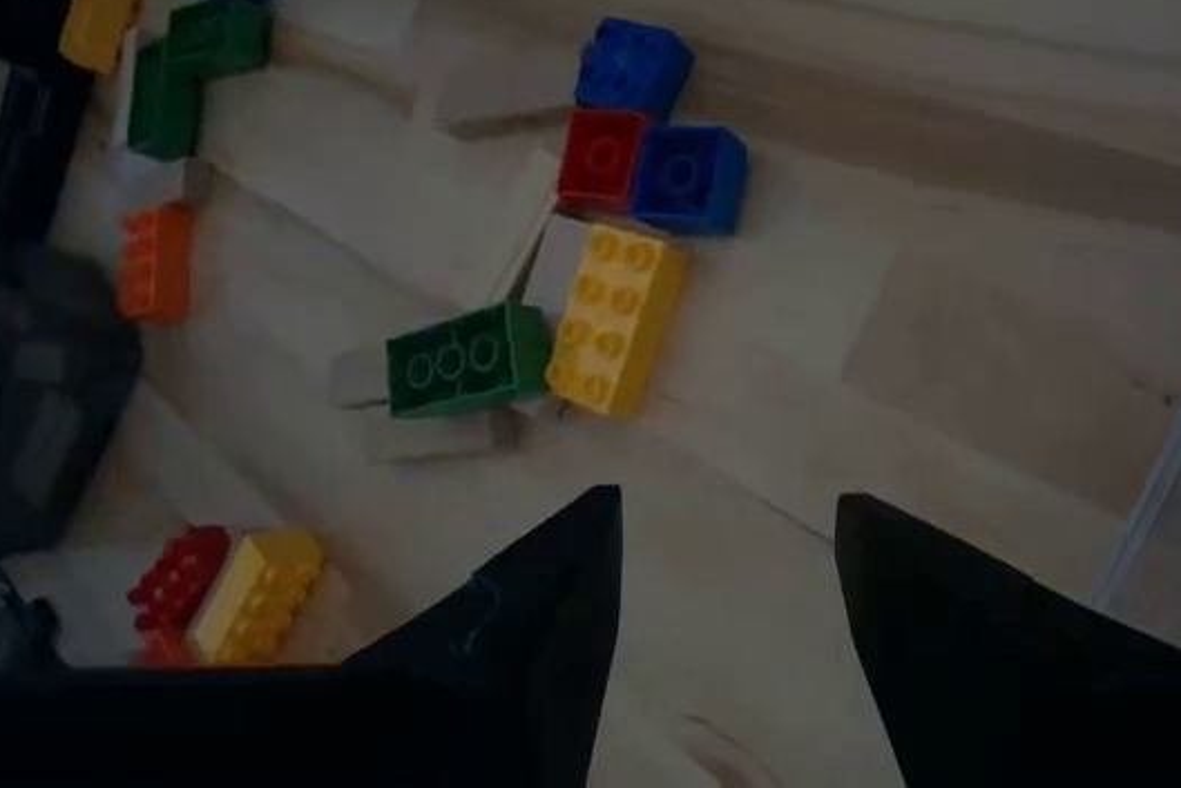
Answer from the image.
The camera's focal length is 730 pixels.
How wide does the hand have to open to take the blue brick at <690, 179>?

Around 3.8 cm, I'd say.

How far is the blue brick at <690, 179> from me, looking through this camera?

Its depth is about 24.4 cm.

